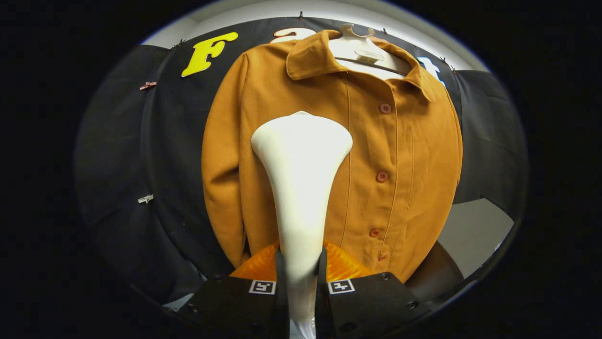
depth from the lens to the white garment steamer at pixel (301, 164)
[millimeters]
122
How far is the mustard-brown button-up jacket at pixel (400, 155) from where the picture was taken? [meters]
0.170
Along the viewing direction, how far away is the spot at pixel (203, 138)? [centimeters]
17.1
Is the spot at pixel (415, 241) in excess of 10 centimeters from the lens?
Yes.
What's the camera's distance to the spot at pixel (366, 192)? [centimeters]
18.1
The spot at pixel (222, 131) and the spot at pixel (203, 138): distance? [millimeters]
31
